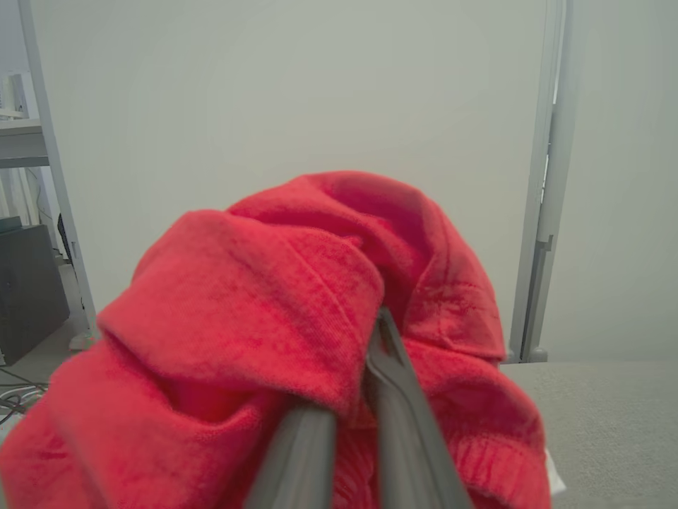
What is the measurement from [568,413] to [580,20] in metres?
0.658

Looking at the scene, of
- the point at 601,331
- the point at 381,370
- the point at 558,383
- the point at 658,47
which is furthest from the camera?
the point at 601,331

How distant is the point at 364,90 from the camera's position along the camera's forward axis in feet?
2.120

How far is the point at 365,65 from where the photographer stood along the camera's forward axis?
24.94 inches

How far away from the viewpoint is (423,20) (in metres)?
0.607

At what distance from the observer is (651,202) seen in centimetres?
66.3

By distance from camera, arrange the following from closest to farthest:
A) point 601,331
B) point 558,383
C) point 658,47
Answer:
point 558,383 < point 658,47 < point 601,331

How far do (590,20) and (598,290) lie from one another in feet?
1.717

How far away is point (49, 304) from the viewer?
5.054 feet

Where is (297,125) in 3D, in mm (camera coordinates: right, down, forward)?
(-80, -248, 670)

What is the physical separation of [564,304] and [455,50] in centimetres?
56.5

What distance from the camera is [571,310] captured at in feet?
2.420

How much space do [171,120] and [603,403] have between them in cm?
81.4

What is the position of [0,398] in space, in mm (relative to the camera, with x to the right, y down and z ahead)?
(-1022, 434, 1043)

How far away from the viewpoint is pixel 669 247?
2.236ft

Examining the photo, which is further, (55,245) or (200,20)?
(55,245)

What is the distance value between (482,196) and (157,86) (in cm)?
66.3

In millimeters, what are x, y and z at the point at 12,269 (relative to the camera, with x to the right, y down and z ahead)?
(-1226, 57, 1309)

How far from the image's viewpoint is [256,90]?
654 millimetres

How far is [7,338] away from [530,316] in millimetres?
1700

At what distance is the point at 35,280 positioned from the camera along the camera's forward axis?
1.452m

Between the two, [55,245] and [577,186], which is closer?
[577,186]

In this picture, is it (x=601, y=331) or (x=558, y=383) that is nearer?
(x=558, y=383)
